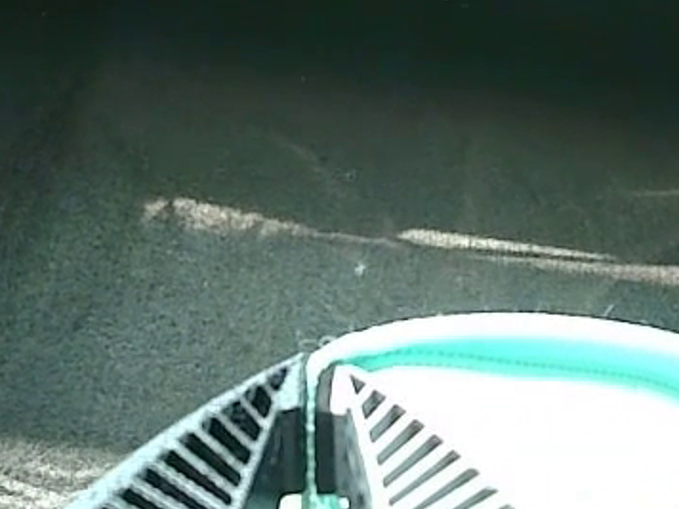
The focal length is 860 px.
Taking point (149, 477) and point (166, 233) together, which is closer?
point (149, 477)

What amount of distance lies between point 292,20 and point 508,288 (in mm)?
148

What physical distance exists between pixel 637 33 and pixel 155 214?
21.8 cm

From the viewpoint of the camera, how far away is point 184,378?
0.314 metres

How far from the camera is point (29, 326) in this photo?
0.322m

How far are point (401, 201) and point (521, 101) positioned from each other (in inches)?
2.71

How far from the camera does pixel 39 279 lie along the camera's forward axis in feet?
1.077

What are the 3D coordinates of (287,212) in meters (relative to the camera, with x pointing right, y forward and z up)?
(-0.020, 0.338, 0.016)

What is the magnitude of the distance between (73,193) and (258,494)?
24.5 centimetres

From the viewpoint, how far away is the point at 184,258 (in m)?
0.331

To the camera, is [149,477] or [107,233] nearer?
[149,477]

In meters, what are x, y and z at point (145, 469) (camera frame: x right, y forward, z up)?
(-0.025, 0.114, -0.028)

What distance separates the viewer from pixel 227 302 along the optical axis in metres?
0.325

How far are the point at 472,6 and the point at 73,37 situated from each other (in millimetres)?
169

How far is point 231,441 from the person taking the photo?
128 mm

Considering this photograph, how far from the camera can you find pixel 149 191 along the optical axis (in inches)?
13.46

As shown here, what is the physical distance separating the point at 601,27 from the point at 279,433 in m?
0.293

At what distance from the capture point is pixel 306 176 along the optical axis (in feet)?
1.129

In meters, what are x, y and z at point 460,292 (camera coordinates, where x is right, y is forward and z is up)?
(0.046, 0.326, -0.015)

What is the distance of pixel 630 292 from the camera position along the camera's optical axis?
0.325m
